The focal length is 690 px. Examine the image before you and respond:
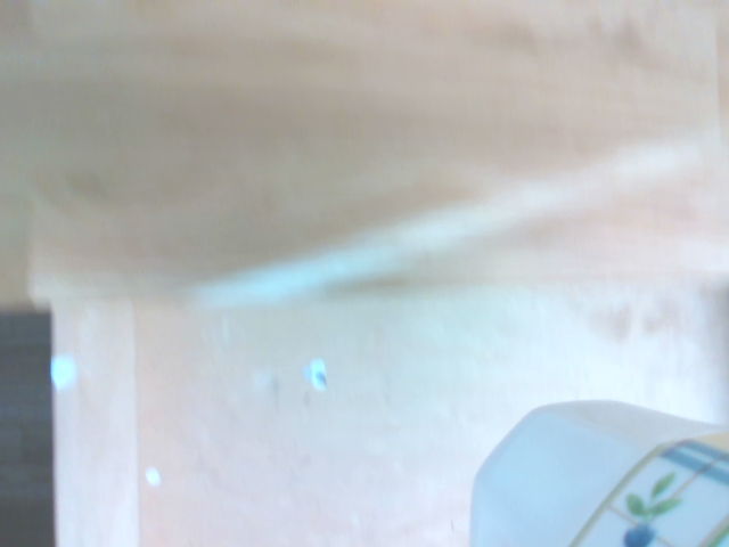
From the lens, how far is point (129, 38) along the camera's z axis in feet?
0.839

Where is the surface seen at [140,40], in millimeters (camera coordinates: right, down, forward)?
(-83, -83, 256)

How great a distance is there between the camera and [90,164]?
25.4 cm

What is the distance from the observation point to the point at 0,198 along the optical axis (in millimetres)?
253

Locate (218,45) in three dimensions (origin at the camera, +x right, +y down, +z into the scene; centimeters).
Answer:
(-5.5, -8.2, 25.7)

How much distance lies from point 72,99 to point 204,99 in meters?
0.048

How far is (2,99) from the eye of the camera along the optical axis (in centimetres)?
25.4

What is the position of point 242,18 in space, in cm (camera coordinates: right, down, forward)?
(-4.6, -9.2, 25.8)

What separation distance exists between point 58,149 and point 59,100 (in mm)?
18

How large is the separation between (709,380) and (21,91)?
0.346 meters

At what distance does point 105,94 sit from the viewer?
0.255m

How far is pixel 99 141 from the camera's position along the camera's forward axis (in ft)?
0.835

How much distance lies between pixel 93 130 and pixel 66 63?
1.05 inches

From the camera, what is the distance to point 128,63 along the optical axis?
25.6cm

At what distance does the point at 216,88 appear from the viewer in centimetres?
25.7

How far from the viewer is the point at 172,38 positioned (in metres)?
0.256
